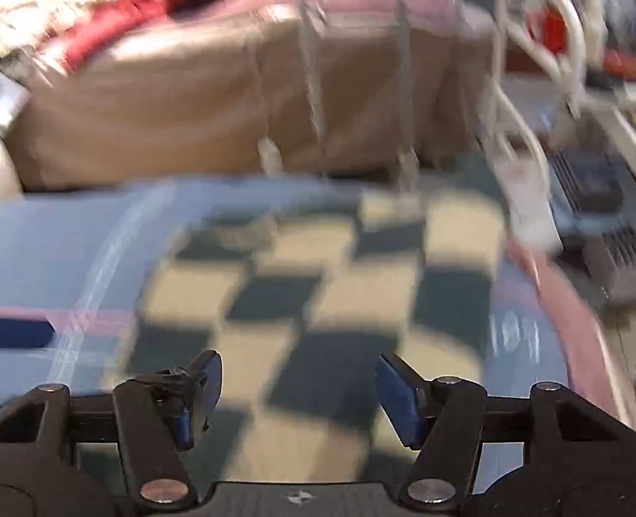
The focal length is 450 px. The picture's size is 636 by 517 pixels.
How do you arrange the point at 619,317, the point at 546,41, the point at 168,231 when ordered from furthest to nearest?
the point at 619,317, the point at 546,41, the point at 168,231

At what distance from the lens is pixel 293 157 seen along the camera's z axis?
119.1cm

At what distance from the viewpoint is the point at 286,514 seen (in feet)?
0.173

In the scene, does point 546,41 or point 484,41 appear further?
point 484,41

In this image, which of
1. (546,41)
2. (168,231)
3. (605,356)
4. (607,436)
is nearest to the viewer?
(607,436)

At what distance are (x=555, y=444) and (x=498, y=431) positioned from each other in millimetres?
19

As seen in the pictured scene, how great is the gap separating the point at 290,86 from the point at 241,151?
236mm

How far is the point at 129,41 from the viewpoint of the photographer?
0.970 metres

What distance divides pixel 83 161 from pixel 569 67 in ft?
4.190

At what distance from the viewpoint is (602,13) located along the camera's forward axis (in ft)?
1.646

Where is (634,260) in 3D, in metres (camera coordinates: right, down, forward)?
(0.671, 0.003, 0.794)

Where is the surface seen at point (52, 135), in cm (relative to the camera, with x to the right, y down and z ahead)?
(-79.1, -36.8, 115.7)

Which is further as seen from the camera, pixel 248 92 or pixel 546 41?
pixel 248 92

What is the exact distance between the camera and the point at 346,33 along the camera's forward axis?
936 mm

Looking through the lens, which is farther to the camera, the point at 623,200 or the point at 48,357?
the point at 623,200

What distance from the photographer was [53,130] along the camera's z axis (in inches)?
45.04

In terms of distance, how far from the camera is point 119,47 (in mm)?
974

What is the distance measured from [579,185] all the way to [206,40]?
851 mm

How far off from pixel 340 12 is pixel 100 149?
0.775 metres

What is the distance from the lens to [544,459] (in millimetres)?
61

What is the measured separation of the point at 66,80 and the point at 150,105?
10.11 inches

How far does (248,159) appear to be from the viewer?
3.936ft

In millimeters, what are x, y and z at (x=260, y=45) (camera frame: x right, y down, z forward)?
(-131, -494, 968)
